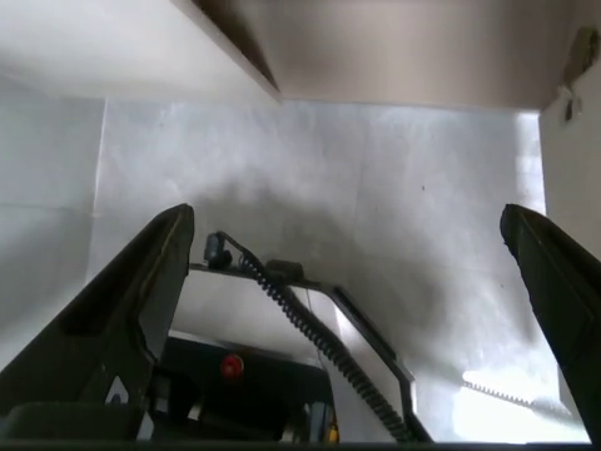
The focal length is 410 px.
### Need to know if the spot at (x=202, y=122) is further from the camera than the spot at (x=486, y=233). Write 1 for yes and 0 for no.
1

### Please tell me the depth of the spot at (x=403, y=38) as seen from the camera. Give it in inches. Roughly is fine.
23 in.

### Distance of the spot at (x=354, y=259) relative to the spot at (x=202, y=122) in inches? Roughly is fine.
16 in.

### Tell me the distance between the camera and the spot at (x=276, y=298). Give it in inches. Roughly is fine.
20 in.

